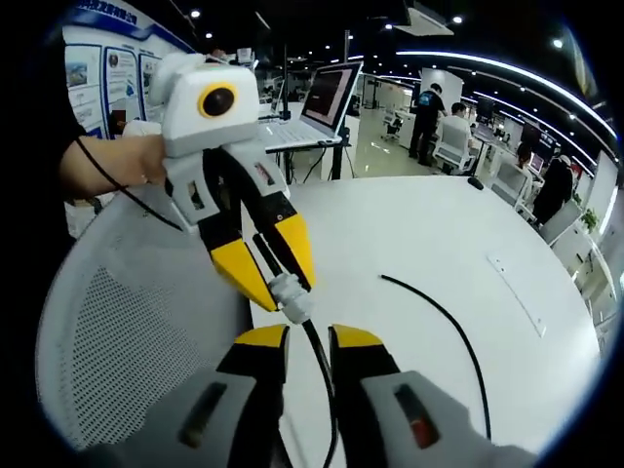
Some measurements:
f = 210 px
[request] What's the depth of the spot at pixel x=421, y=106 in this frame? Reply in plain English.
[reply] In camera coordinates, the spot at pixel x=421, y=106 has a depth of 2533 mm.
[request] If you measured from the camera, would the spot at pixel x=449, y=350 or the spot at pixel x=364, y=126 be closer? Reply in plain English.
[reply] In the depth comparison of the spot at pixel x=449, y=350 and the spot at pixel x=364, y=126, the closer one is the spot at pixel x=449, y=350.
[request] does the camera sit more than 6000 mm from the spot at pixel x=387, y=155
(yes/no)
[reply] No.
